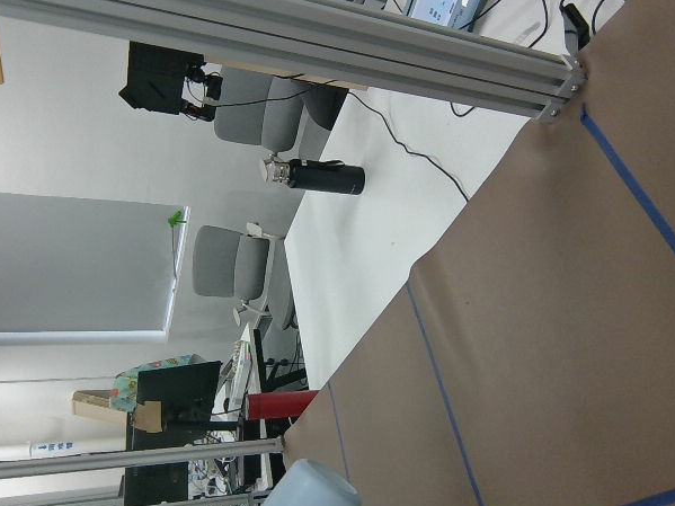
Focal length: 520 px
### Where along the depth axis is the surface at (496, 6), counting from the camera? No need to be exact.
It's about 84 centimeters away.

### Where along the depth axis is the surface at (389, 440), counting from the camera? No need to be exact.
It's about 90 centimeters away.

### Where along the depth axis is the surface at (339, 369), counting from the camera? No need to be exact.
It's about 111 centimeters away.

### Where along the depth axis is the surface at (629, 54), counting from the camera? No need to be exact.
It's about 50 centimeters away.

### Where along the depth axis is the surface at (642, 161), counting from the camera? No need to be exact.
It's about 48 centimeters away.

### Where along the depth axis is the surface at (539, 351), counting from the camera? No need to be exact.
It's about 59 centimeters away.

